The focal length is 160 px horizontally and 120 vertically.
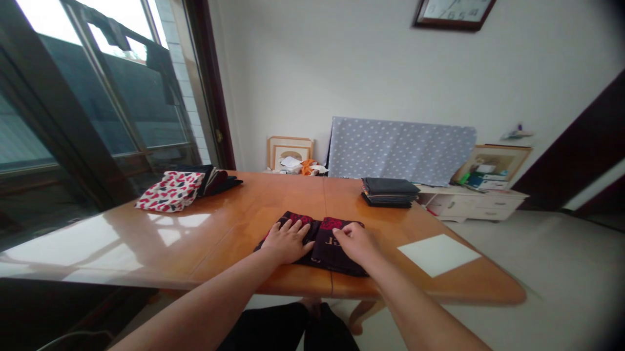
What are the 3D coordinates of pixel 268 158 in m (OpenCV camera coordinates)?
(-0.518, -0.332, 1.779)

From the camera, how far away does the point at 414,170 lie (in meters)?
1.59

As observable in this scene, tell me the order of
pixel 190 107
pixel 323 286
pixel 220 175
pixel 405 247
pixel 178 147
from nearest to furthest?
1. pixel 323 286
2. pixel 405 247
3. pixel 220 175
4. pixel 190 107
5. pixel 178 147

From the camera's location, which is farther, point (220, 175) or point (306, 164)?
point (306, 164)

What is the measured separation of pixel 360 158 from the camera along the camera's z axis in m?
1.51

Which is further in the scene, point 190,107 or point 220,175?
point 190,107

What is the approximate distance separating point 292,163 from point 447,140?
1.49 m

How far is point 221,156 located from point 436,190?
7.026ft

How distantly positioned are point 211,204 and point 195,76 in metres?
1.28

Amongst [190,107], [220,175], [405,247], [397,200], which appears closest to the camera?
[405,247]

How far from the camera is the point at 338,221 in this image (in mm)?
495

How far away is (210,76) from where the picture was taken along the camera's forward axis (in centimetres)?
111.3

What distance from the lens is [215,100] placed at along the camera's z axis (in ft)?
3.97

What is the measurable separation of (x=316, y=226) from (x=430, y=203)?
180.7 centimetres

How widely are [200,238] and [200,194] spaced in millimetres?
291

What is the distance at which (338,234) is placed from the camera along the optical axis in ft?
1.19

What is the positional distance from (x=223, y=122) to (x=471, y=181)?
2673mm

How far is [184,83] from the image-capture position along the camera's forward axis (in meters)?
1.17

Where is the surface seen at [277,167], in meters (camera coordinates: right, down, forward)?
(-0.408, -0.186, 1.747)

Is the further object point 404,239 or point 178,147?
point 178,147

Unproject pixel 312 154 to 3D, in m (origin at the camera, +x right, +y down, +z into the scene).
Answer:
(-0.016, -0.368, 1.672)

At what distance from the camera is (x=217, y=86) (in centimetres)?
117.6

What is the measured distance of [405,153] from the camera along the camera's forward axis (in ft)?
4.92
